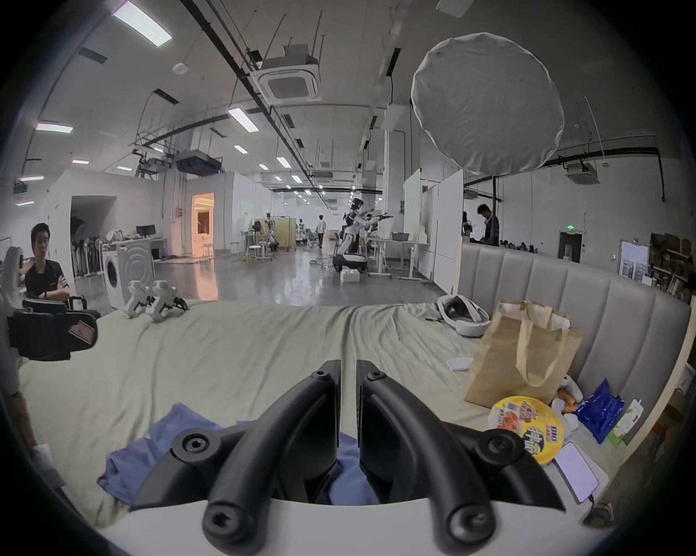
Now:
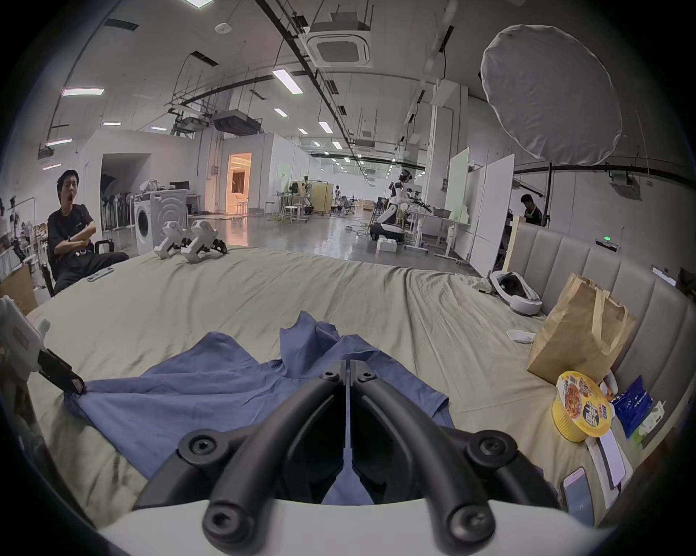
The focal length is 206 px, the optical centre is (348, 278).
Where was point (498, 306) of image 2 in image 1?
[443, 334]
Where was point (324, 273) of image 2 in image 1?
[272, 324]
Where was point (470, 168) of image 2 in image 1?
[424, 188]
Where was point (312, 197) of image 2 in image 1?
[276, 233]
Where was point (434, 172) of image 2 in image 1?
[391, 196]
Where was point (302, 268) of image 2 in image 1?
[253, 321]
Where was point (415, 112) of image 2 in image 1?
[369, 138]
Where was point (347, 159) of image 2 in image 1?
[308, 191]
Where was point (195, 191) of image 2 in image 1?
[161, 234]
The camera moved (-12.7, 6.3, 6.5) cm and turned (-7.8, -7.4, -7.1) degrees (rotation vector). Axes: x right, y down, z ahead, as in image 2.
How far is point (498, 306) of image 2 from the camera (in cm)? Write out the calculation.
Same point in image 1: (443, 334)
Lens distortion: too large to triangulate
Depth by eye: about 64.0 cm
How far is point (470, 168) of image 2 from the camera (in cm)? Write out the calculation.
Same point in image 1: (424, 188)
Lens distortion: too large to triangulate
Depth by eye: about 324.0 cm
